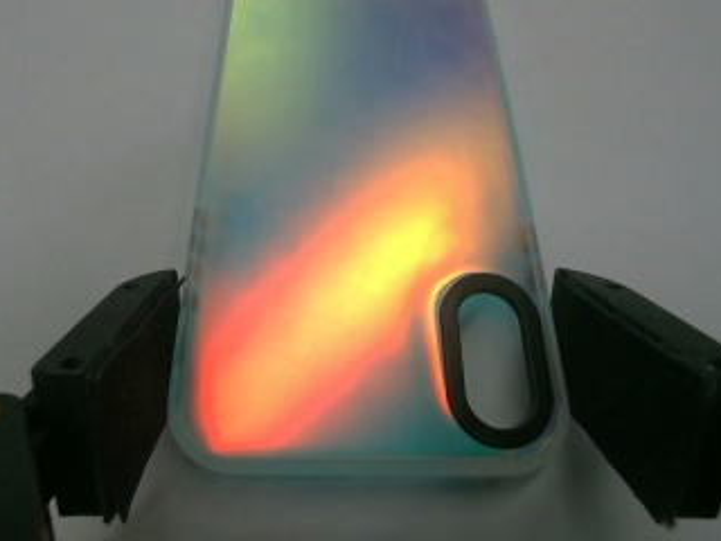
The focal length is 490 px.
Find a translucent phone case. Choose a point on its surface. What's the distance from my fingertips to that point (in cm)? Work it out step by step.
Where the fingertips would meet: at (353, 303), depth: about 11.4 cm
Translucent phone case: at (361, 253), depth: about 10.0 cm
Forward = object depth - fingertip depth = 10.0 - 11.4 = -1.4 cm
Right of the fingertips: about 0.1 cm
Down from the fingertips: about -1.1 cm
Straight-line distance = sqrt(forward^2 + right^2 + down^2) = sqrt((-1.4)^2 + 0.1^2 + (-1.1)^2) = 1.8 cm
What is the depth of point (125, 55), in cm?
14.3
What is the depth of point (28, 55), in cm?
14.4
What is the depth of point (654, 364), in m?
0.07
